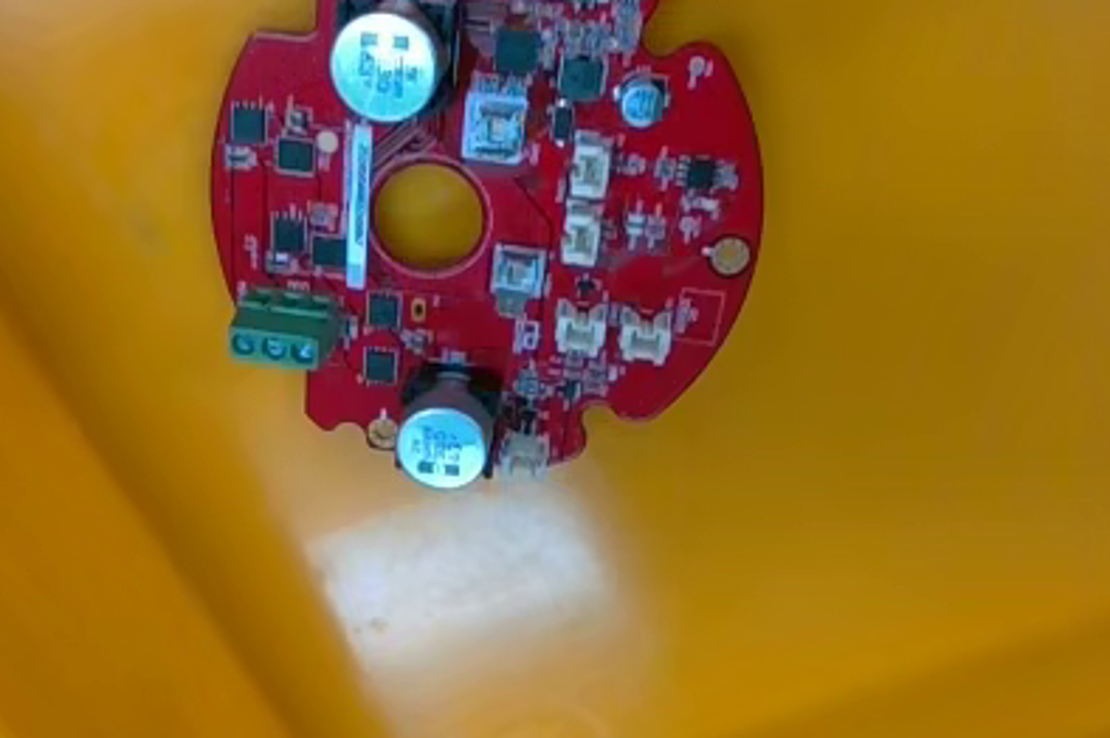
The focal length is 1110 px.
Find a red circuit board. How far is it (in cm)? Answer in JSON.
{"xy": [494, 209], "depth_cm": 18.1}
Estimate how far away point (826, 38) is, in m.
0.179
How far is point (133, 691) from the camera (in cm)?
19.8
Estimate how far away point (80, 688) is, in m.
0.183
